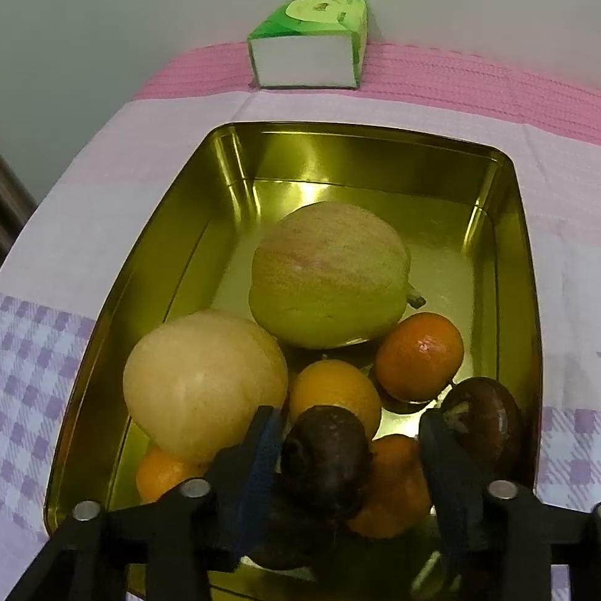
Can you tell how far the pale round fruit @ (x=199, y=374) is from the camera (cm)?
11.5

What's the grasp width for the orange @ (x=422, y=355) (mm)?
38

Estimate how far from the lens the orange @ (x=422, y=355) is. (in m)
0.141

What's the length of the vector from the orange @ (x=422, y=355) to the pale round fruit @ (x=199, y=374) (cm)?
8.0

